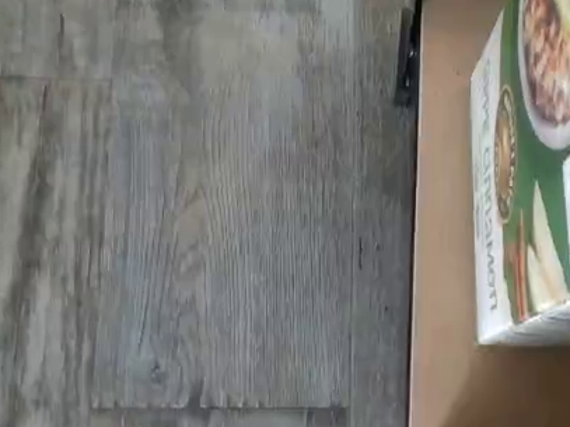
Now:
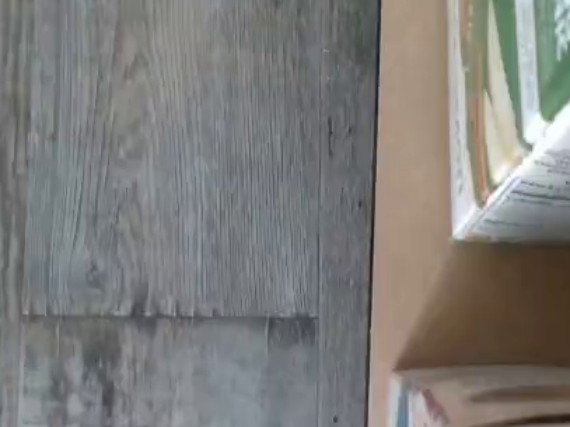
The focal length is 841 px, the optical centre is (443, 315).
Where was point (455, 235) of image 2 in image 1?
[482, 341]
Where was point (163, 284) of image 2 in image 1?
[216, 380]
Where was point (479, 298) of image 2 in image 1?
[499, 392]
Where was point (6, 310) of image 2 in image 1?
[77, 404]
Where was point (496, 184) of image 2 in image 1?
[537, 312]
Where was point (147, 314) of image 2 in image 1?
[202, 406]
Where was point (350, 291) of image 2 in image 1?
[377, 385]
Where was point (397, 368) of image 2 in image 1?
out of view
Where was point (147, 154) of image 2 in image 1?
[205, 269]
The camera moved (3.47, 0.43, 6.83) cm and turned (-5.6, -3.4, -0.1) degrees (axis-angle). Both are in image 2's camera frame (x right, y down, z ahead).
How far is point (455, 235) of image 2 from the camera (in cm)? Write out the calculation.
In image 1: (482, 341)
Lens distortion: small
Without the rotation = (482, 341) rotated by (5.6, 3.4, 0.1) degrees = (532, 259)
Disparity in x = 532 − 455 = 77 px
Pixels from centre = 532 − 443 = 89 px
Depth = (focal length × move right − pixels from centre × move ahead) ÷ disparity = (841 × 3.47 − 89 × 6.83) ÷ 77 = (2918.27 − 607.87) ÷ 77 = 2310.4 ÷ 77 = 30.0 cm
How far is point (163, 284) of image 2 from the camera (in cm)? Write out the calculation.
In image 1: (216, 380)
Lens distortion: small
Without the rotation = (216, 380) rotated by (5.6, 3.4, 0.1) degrees = (269, 297)
Disparity in x = 269 − 163 = 106 px
Pixels from centre = 269 − 443 = -174 px
Depth = (focal length × move right − pixels from centre × move ahead) ÷ disparity = (841 × 3.47 − (-174) × 6.83) ÷ 106 = (2918.27 − (-1188.42)) ÷ 106 = 4106.69 ÷ 106 = 38.7 cm
